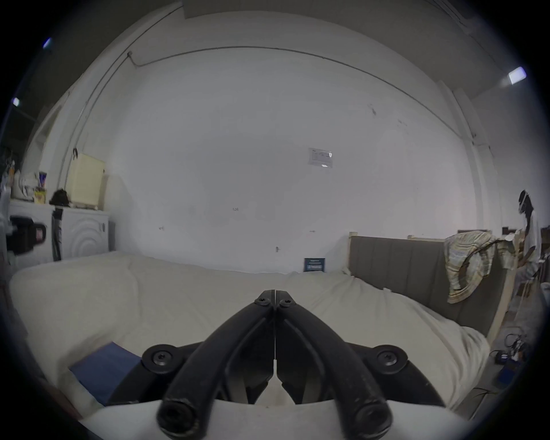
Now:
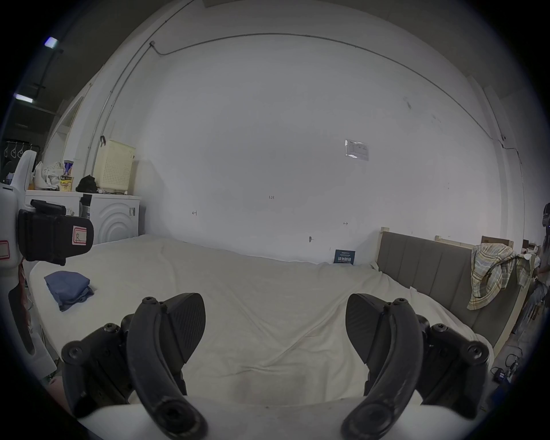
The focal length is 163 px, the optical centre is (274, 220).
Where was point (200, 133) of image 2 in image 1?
[167, 147]
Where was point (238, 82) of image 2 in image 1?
[206, 95]
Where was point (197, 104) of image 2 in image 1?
[166, 118]
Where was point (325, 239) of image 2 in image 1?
[294, 249]
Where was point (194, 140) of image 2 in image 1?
[161, 154]
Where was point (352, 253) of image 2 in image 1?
[322, 260]
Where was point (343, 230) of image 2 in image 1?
[310, 238]
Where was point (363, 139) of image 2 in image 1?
[326, 146]
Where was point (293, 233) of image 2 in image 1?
[259, 244]
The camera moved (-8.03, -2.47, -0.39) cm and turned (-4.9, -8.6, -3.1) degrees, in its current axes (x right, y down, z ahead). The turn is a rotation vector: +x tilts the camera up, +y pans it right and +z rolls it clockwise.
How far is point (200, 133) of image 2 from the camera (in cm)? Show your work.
Match in image 1: (167, 147)
Lens distortion: too large to triangulate
Estimated depth ≈ 126.3 cm
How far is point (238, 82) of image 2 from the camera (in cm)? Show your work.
Match in image 1: (206, 95)
Lens distortion: too large to triangulate
Estimated depth ≈ 122.2 cm
